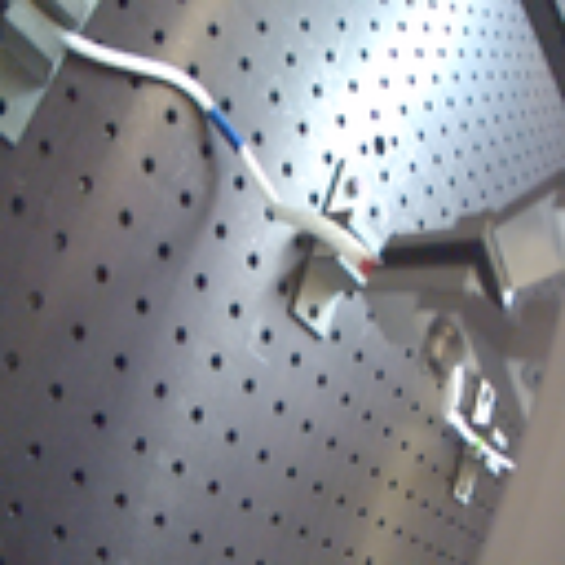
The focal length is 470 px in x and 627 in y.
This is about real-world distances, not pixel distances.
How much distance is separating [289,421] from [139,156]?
148 millimetres

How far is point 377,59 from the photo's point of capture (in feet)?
1.080

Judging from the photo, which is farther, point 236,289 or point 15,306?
point 236,289

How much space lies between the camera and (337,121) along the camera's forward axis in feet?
1.033

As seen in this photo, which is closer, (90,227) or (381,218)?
(90,227)

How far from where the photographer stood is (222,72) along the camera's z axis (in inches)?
10.02

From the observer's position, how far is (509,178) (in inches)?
17.78

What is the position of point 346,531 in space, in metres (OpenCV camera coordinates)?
(0.043, 0.133, 0.314)

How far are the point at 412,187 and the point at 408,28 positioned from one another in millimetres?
102

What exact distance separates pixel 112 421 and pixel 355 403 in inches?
6.58

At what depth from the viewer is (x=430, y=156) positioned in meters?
0.366

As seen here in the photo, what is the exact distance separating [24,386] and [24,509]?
4.6cm

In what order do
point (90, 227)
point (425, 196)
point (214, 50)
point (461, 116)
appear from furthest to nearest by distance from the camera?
point (461, 116) > point (425, 196) > point (214, 50) > point (90, 227)

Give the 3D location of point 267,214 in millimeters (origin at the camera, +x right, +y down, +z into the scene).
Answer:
(-12, -33, 284)

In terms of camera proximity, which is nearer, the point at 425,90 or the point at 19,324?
the point at 19,324

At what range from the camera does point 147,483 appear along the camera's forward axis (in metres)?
0.230

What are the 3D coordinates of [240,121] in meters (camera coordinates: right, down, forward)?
(-0.027, -0.072, 0.262)

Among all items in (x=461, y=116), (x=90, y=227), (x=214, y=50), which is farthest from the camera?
(x=461, y=116)

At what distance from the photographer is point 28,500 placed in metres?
0.193

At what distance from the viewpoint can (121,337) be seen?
0.223 metres

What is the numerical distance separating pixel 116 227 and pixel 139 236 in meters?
0.012

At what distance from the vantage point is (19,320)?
0.192 m

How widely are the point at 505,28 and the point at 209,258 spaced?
413 mm
